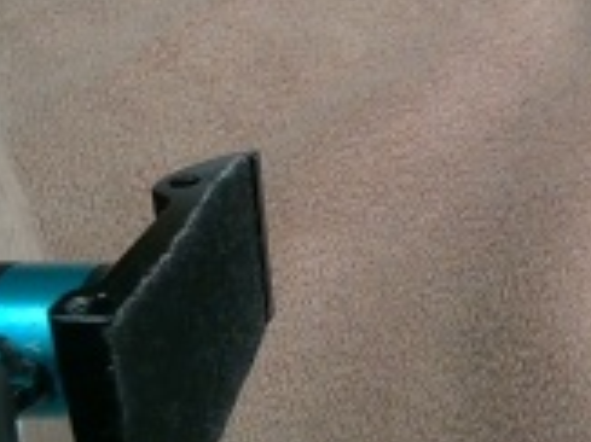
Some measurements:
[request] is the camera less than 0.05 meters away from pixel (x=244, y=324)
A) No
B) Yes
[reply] A)
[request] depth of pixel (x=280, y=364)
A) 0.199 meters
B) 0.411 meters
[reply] A)
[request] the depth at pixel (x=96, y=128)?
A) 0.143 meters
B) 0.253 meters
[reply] B)
